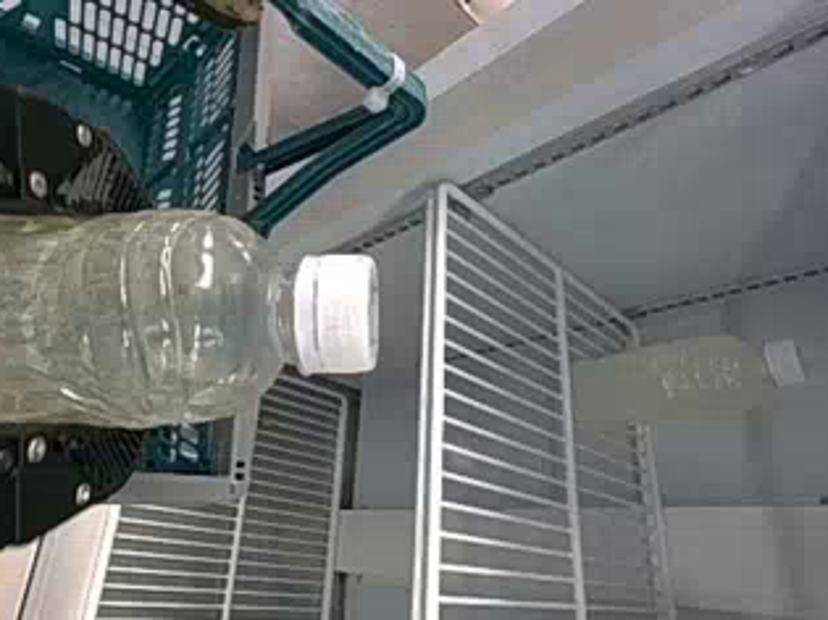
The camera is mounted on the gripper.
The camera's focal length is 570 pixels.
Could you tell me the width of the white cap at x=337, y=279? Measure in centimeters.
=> 2.0 centimeters.
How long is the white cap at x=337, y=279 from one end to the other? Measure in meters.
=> 0.029 meters.
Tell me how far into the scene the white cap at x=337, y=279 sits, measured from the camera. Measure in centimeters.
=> 14.0 centimeters.
